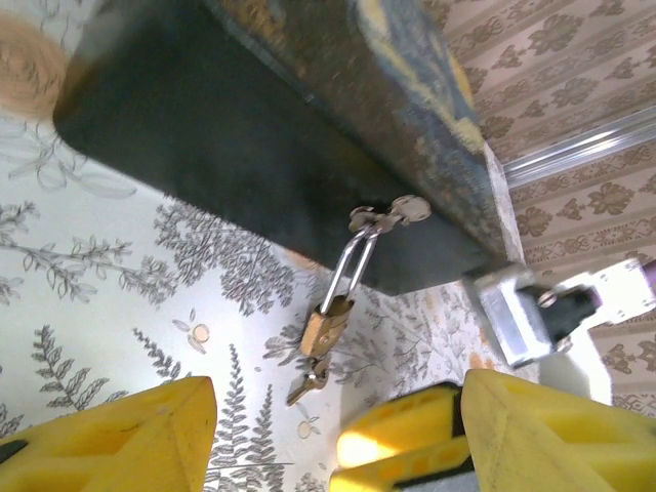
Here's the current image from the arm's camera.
[request] Estimate the camera's range to the spot at [117, 242]. Reply in plain English.
[reply] Estimated at 148 millimeters.
[request] Is the brass padlock @ [326, 326] less than 90 millimeters out from the lens? True or false?
[reply] False.
[request] Which one's nearer, the spot at [560, 336] or the small key @ [306, 384]? Reply in plain English.
[reply] Going with the spot at [560, 336].
[request] What's the camera's distance to the spot at [306, 76]? Reply in plain English.
[reply] Approximately 122 millimeters.
